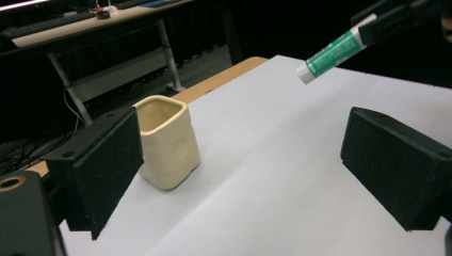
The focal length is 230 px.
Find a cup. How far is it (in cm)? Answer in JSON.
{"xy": [172, 157], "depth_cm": 30.4}
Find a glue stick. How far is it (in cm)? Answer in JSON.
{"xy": [345, 46], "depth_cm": 25.4}
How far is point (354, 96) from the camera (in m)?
0.468
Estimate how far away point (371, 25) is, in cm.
23.1
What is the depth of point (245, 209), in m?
0.296
